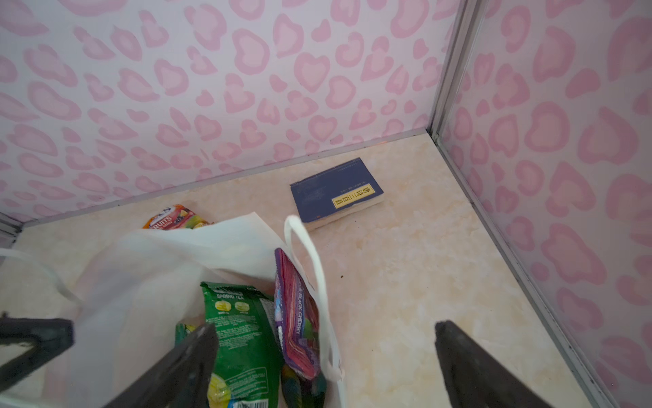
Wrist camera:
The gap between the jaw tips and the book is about 0.429 meters.
